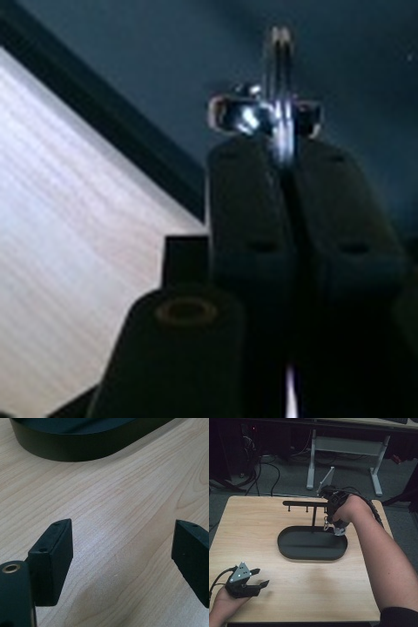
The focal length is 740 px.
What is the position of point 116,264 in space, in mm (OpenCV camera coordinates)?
(-39, 23, 312)

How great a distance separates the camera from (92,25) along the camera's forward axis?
0.28 meters

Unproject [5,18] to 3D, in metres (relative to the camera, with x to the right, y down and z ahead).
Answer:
(-0.080, -0.076, 0.287)

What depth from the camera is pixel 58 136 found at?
29.9 centimetres

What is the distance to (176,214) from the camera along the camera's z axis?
1.001ft

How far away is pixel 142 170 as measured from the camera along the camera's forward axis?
0.30 m

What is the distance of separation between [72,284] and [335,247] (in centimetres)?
24.5

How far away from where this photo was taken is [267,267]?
3.17 inches

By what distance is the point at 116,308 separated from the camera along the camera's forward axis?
1.041 feet

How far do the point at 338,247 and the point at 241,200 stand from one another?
0.052 feet

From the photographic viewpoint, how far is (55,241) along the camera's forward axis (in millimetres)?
310

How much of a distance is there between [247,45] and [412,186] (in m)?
0.09

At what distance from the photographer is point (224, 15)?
28.1cm

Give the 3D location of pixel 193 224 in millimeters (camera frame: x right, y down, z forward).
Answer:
(-6, 6, 305)

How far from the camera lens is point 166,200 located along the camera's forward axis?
30.4cm
